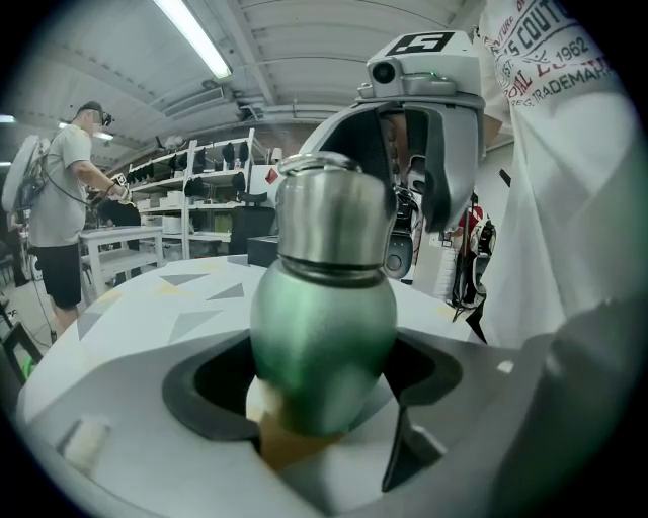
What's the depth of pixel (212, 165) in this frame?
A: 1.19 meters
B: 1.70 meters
B

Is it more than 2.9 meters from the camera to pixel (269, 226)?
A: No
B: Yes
A

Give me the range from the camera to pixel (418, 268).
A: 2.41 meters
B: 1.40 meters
A

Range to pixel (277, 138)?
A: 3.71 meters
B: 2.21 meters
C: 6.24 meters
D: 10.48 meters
B

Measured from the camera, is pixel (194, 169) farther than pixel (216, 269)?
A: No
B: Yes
B

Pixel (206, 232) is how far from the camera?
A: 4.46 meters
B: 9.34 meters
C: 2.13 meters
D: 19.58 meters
C

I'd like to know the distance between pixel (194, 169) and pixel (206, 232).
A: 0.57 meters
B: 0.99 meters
B

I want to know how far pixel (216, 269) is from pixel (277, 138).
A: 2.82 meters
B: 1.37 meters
A

